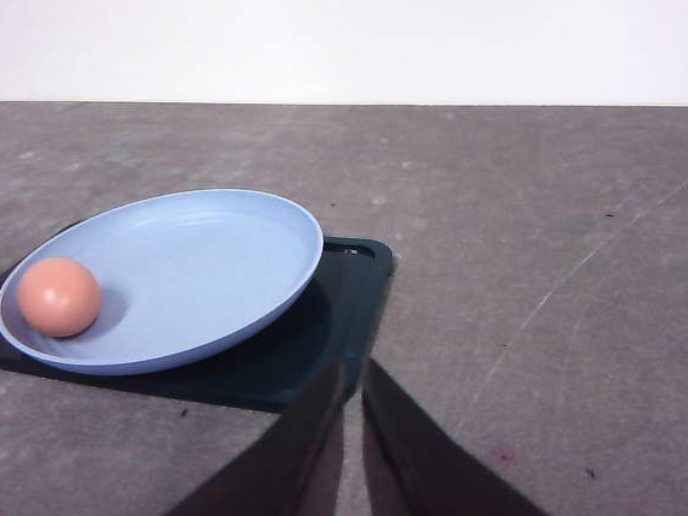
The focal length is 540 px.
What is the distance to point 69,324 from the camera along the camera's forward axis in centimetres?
30.9

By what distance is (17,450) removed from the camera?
10.62 inches

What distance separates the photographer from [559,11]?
2.042ft

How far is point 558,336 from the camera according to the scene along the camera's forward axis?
12.60 inches

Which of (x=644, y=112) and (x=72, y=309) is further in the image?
(x=644, y=112)

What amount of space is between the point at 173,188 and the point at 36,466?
310 mm

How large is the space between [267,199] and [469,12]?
392 mm

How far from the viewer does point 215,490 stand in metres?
0.073

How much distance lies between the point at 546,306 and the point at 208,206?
26.1cm

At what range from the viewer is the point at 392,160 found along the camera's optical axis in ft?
1.824

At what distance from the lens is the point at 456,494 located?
0.072m

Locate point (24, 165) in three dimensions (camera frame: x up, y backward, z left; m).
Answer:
(0.100, -0.590, 0.343)

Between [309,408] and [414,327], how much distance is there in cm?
24.1

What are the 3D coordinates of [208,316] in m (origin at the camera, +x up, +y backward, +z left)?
(-0.036, -0.336, 0.083)

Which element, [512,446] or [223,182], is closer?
[512,446]

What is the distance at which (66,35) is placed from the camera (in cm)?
74.6

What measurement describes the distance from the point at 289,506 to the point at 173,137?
632 mm

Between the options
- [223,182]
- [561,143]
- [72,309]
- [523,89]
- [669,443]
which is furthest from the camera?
[523,89]

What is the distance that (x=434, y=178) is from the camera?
514mm

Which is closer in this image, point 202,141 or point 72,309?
point 72,309

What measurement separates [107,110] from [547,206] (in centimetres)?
59.7

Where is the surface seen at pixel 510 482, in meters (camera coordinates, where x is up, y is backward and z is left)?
(-0.099, -0.242, -0.073)

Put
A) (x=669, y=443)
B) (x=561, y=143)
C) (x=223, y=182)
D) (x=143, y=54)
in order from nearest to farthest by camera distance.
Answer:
(x=669, y=443)
(x=223, y=182)
(x=561, y=143)
(x=143, y=54)
